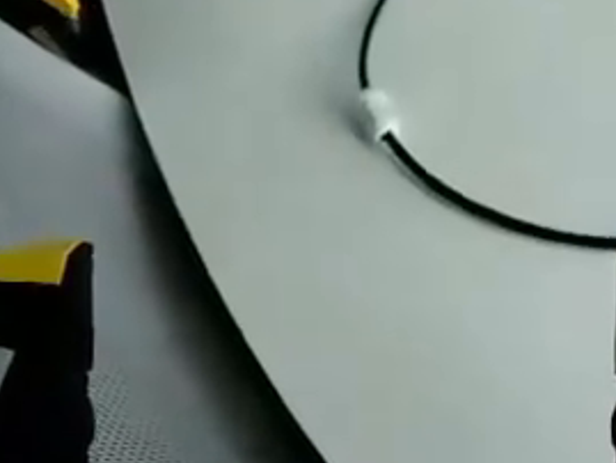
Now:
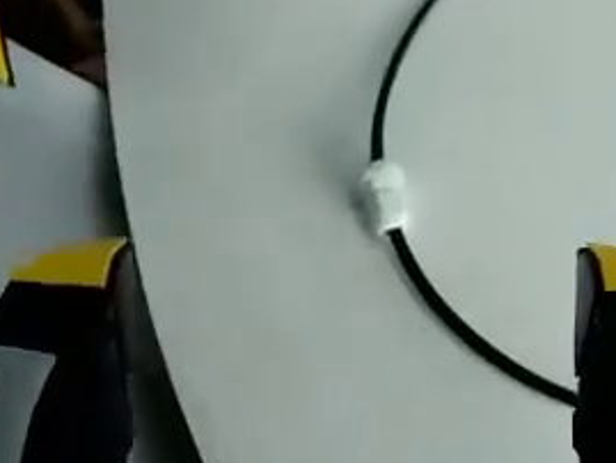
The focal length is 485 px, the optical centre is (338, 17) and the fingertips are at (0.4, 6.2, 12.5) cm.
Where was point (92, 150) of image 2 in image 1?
[122, 140]
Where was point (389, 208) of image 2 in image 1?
[381, 118]
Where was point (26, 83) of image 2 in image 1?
[61, 86]
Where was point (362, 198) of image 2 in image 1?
[359, 118]
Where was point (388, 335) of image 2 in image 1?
[395, 211]
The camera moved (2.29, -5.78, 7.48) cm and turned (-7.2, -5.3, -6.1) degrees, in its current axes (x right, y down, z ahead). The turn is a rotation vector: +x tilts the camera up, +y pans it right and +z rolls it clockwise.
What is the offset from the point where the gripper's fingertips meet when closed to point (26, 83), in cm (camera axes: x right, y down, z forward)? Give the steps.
Same point in image 1: (61, 86)
Lens distortion: too large to triangulate
Depth by eye: about 27.5 cm
Right of the camera: about -21.0 cm
Down from the camera: about 4.5 cm
Offset = (right, down, depth) - fingertips = (-21.0, 4.5, 27.5) - (0.4, 6.2, 12.5) = (-21.4, -1.7, 15.0) cm
Between the fingers? no
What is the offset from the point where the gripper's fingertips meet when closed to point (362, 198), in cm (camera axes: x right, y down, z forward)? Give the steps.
Same point in image 1: (359, 118)
Lens distortion: small
With the camera's turn undone = (359, 118) rotated by (7.2, 5.3, 6.1) degrees = (396, 60)
Parallax in y = 60 - 198 = -138 px
Pixels from centre = 60 - 17 = 43 px
Depth = (focal length * move down - pixels from centre * move ahead) / parallax = (485 * (-5.78) - 43 * 7.48) / (-138) = (-2803.3 - 321.64) / (-138) = -3124.94 / (-138) = 22.6 cm
Right of the camera: about 1.2 cm
Down from the camera: about 8.9 cm
Offset = (right, down, depth) - fingertips = (1.2, 8.9, 22.6) - (0.4, 6.2, 12.5) = (0.8, 2.7, 10.1) cm
Between the fingers? no
